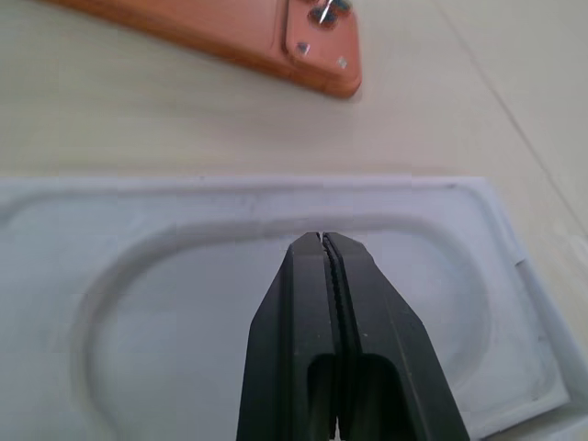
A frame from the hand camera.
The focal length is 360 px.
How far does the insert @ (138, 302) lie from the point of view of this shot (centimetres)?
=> 9.8 cm
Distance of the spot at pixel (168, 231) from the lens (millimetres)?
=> 107 mm
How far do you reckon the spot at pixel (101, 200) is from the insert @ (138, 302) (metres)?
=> 0.032 m
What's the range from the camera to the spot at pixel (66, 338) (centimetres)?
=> 8.9 cm
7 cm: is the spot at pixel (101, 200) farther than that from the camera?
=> yep
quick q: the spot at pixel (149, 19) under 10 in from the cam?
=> yep
